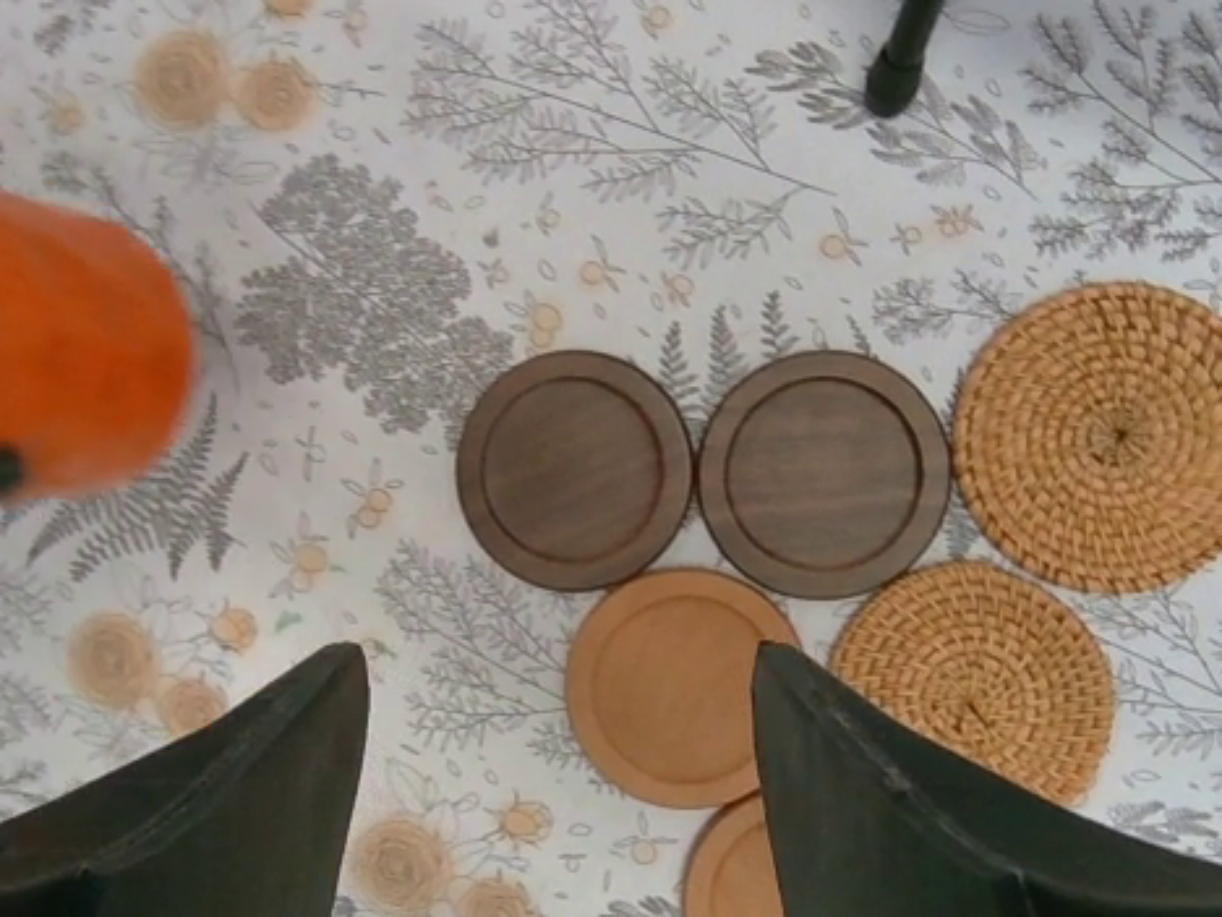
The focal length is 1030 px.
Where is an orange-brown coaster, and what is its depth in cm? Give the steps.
Location: (661, 657)
Opposite edges: (641, 797), (703, 570)
Size in pixels = √((703 - 641)² + (797 - 570)²) = 235 px
True size ≈ 8.8 cm
Distance = focal length · true size / size in pixels = 1030 · 8.8 / 235 = 38.6 cm
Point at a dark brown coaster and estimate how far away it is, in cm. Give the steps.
Location: (823, 453)
Opposite edges: (701, 475), (949, 475)
Size in pixels = 949 - 701 = 248 px
True size ≈ 8.7 cm
Distance = focal length · true size / size in pixels = 1030 · 8.7 / 248 = 36.1 cm
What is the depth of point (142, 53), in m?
0.411
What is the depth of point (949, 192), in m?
0.363
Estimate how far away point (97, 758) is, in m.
0.428
